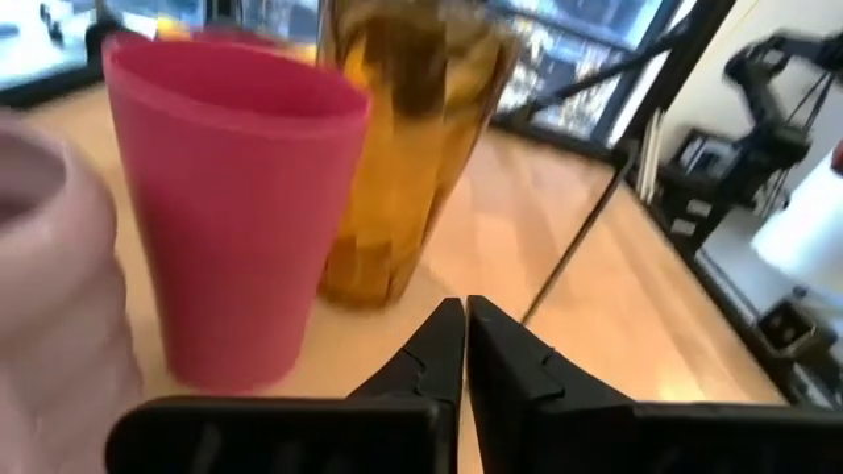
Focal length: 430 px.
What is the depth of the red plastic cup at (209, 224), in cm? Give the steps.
Physical size ≈ 13.6 cm
Edges: (180, 379), (243, 48)
Apparent size = √((243 − 180)² + (379 − 48)²) = 337 px
Distance from the camera = focal length × physical size ÷ apparent size = 430 × 13.6 ÷ 337 = 17.4 cm
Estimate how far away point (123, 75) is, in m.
0.105
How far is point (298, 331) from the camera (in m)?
0.184
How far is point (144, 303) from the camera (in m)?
0.197
